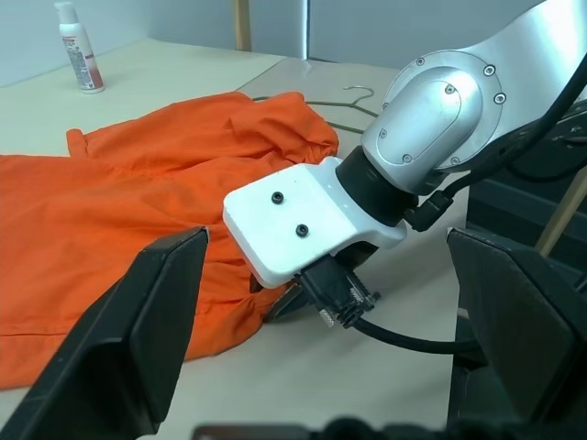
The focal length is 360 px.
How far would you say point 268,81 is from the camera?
665 mm

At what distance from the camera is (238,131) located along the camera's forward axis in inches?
16.60

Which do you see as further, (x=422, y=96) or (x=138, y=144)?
(x=138, y=144)

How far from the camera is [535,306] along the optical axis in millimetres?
68

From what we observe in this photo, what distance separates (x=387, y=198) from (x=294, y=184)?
0.054 metres

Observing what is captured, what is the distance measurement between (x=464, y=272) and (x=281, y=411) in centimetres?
14.8

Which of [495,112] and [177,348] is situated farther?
[495,112]

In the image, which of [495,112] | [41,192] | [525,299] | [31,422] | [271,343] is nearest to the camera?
[31,422]

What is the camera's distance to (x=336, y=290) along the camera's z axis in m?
0.175

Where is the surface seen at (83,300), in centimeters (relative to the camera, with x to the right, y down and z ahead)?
(-14.8, 5.9, 25.6)

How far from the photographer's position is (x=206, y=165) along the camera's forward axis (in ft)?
1.236

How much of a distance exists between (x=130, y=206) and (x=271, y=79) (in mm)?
440

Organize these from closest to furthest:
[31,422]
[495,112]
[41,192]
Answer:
[31,422] < [495,112] < [41,192]

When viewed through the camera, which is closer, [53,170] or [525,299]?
[525,299]

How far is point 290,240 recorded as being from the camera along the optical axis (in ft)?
0.585

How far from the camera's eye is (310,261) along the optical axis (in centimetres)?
17.6

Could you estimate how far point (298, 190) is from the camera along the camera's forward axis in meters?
0.193

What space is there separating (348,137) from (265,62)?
0.371 metres

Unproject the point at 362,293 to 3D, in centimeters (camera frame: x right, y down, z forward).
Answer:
(3.6, 3.8, 18.3)

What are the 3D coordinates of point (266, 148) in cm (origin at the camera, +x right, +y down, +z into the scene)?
(-3.0, -8.0, 41.9)

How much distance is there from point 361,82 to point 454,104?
0.512m

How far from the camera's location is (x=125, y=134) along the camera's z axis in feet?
1.447

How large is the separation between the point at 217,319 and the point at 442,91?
0.629ft
